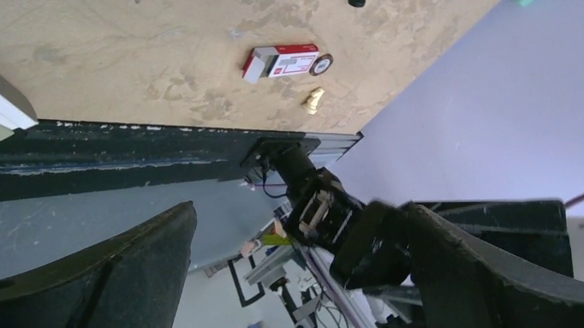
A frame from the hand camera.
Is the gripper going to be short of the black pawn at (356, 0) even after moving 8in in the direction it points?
Yes.
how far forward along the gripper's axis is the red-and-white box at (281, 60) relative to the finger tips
About 11.1in.
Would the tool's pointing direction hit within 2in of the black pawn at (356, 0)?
No.
